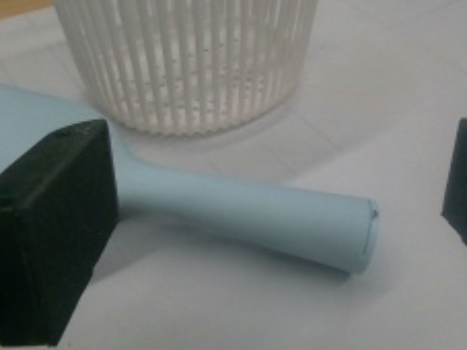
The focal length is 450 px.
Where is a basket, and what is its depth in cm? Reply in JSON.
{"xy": [184, 3], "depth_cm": 17.5}
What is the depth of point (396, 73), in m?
0.291
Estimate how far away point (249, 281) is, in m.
0.184
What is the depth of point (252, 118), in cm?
25.1
